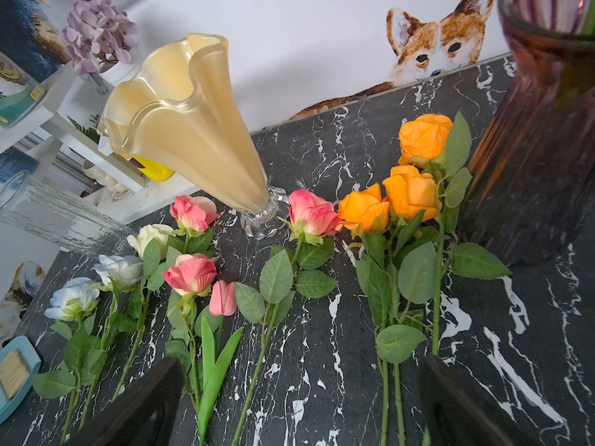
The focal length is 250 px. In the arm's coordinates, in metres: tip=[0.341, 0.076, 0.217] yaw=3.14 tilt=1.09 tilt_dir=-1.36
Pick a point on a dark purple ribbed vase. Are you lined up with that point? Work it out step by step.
Dark purple ribbed vase: pixel (564, 135)
Spot straight below the gripper: (376, 390)
Error right in the picture ~ 0.146 m
Error up in the picture ~ 0.111 m
Picture right, in the arm's axes = (cos(yaw), sin(yaw)) = (cos(3.14), sin(3.14)) = (-1.000, 0.002)
Picture up, in the arm's axes = (-sin(yaw), cos(yaw)) = (-0.002, -1.000)
Move = error right * picture right + error up * picture up = 0.146 * (-1.000, 0.002) + 0.111 * (-0.002, -1.000) = (-0.146, -0.111) m
Goal = tip + move = (0.341, 0.076) + (-0.146, -0.111) = (0.195, -0.035) m
Distance to move = sqrt((-0.146)**2 + (-0.111)**2) = 0.183 m
Lined up (within 0.02 m)? 0.183 >= 0.02, so no
